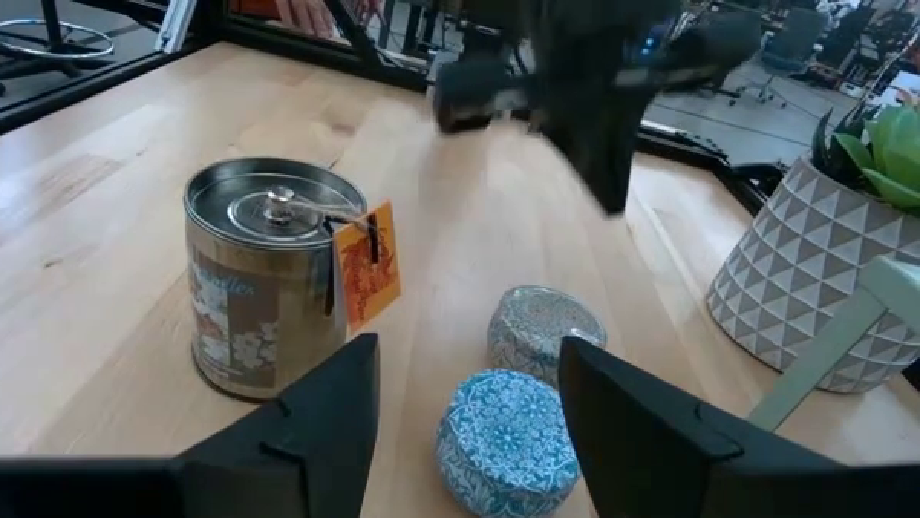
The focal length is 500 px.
**Question:** Is the planter beyond where the jaws end up after a 14 centimetres advance along their pointing direction? Reply YES or NO.
**Answer:** YES.

**Question:** Where does the planter sit laterally compared with the fingertips? I need it in centimeters. Reply in plain English.
**Answer:** 23.8 centimetres to the right.

